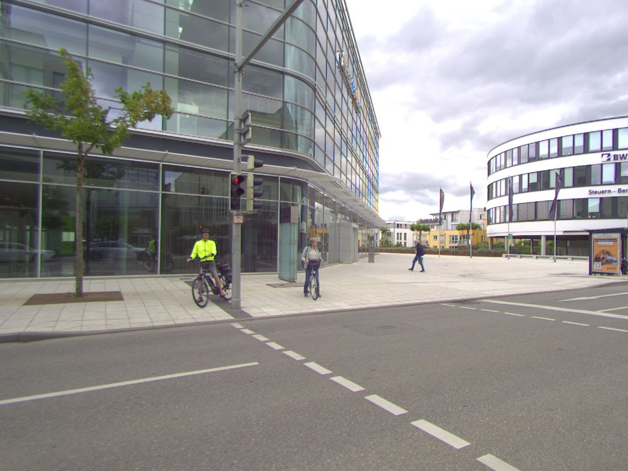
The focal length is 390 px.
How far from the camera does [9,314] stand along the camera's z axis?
7877mm

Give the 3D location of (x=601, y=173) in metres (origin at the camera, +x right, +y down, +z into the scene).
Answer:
(32.72, -6.79, 42.76)

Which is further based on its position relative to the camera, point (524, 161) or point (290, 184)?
point (524, 161)

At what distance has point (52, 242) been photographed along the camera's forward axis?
13348 mm

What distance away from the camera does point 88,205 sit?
13861 mm

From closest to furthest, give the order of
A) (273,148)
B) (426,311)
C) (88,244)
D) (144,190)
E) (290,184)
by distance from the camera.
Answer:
(426,311) < (88,244) < (144,190) < (273,148) < (290,184)

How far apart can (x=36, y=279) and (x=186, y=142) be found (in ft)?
21.9

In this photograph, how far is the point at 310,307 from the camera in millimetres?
9608

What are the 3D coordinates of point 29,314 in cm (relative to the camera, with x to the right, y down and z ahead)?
(-559, 150, 794)

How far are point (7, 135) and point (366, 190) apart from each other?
3358 centimetres

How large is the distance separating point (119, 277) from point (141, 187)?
3.27 m

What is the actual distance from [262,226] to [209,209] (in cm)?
2503

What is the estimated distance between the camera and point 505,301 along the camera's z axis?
34.6ft

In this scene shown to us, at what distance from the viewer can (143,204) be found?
14.8 metres

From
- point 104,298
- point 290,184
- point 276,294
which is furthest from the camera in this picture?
point 290,184

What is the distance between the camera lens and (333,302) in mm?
10156

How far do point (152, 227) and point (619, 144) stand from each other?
4922 centimetres

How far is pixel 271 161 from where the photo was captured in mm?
16942

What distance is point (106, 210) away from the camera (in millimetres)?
14101

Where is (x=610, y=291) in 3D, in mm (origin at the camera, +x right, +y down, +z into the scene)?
(9976, 1817, 12610)

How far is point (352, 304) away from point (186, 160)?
8.78 m

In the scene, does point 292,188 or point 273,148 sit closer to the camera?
point 273,148

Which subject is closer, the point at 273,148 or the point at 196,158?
the point at 196,158
